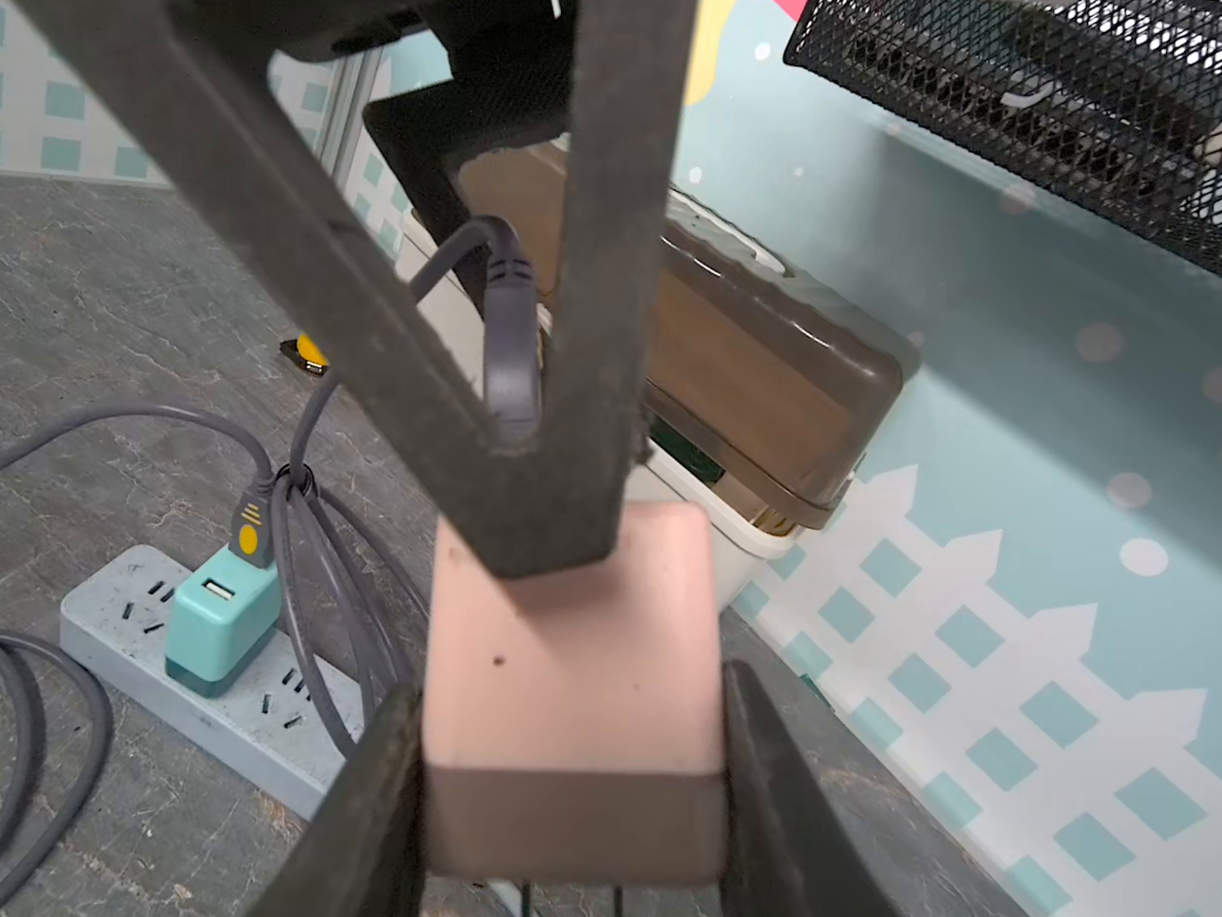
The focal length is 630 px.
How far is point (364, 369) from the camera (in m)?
0.068
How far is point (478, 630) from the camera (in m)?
0.086
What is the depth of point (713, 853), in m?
0.081
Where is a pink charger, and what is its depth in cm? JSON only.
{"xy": [574, 617], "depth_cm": 8.6}
